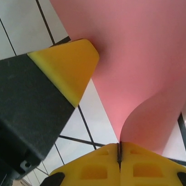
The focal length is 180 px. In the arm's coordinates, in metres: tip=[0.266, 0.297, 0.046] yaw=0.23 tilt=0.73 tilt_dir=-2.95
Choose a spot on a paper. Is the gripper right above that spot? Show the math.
Paper: at (148, 43)
Where the gripper would land: (154, 123)
Offset right in the picture ≈ -0.008 m
Offset up in the picture ≈ 0.049 m
Picture right, in the arm's axes = (cos(yaw), sin(yaw)) = (cos(0.23), sin(0.23)) = (0.974, 0.228)
Picture up, in the arm's axes = (-sin(yaw), cos(yaw)) = (-0.228, 0.974)
Move = offset right · picture right + offset up · picture up = -0.008 · (0.974, 0.228) + 0.049 · (-0.228, 0.974) = (-0.019, 0.046) m
New position = tip + move = (0.266, 0.297) + (-0.019, 0.046) = (0.247, 0.343) m
Distance to move = √((-0.019)² + 0.046²) = 0.050 m
Lined up (within 0.02 m)? 0.050 ≥ 0.02, so no
